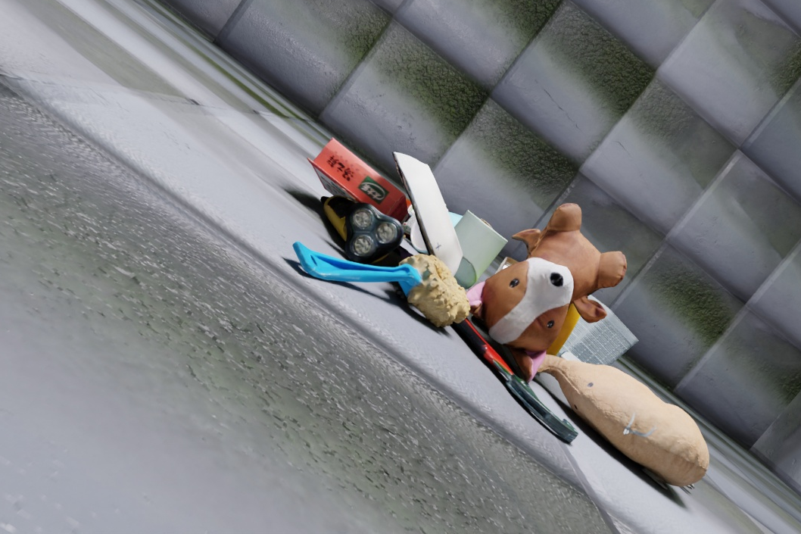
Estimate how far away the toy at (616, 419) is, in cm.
77.6
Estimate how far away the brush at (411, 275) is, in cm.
61.7
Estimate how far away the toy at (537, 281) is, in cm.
79.2
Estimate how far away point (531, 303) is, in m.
0.850
